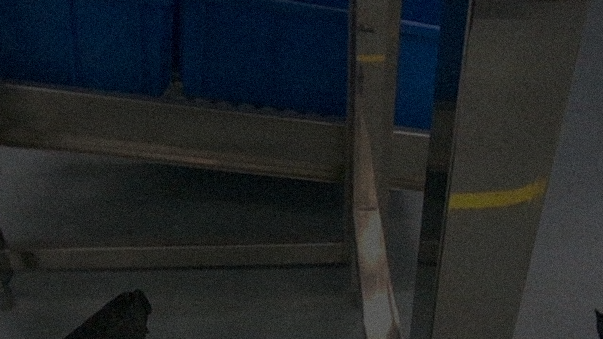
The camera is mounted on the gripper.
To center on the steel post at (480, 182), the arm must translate right.
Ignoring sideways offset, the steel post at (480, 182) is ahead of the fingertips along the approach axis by 0.111 meters.
